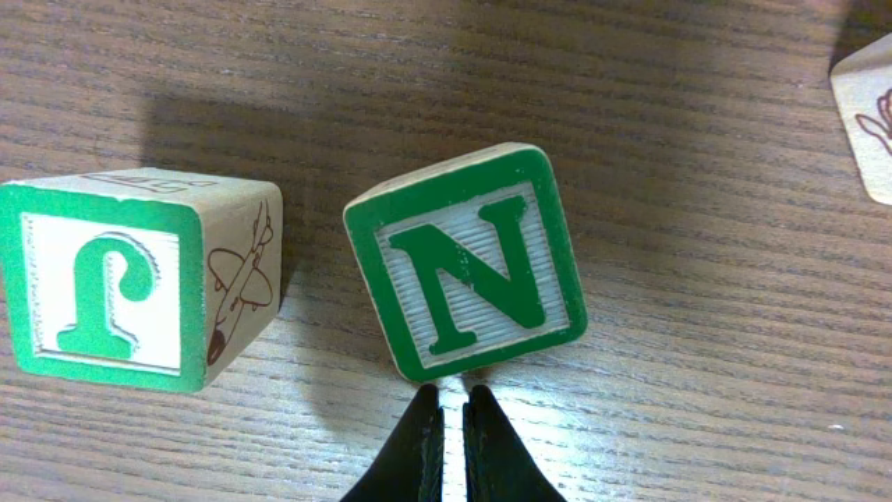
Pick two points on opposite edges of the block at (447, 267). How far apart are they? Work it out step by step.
Physical span ≈ 2.9 cm
Endpoints: (370, 290), (567, 233)
Span in pixels = √((567 - 370)² + (290 - 233)²) = 205 px
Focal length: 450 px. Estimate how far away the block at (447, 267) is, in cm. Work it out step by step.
Distance = focal length × physical span / span in pixels = 450 × 2.9 / 205 = 6.4 cm
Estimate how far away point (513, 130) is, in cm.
9.0
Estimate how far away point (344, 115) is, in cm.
9.0
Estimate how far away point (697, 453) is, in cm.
10.6
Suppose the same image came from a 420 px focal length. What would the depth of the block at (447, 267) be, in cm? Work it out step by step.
Distance = focal length × physical span / span in pixels = 420 × 2.9 / 205 = 5.9 cm
